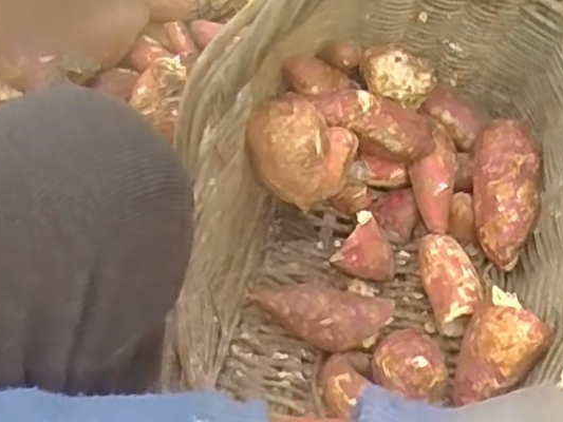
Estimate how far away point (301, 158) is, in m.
0.613
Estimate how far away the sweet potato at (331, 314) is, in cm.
61.6
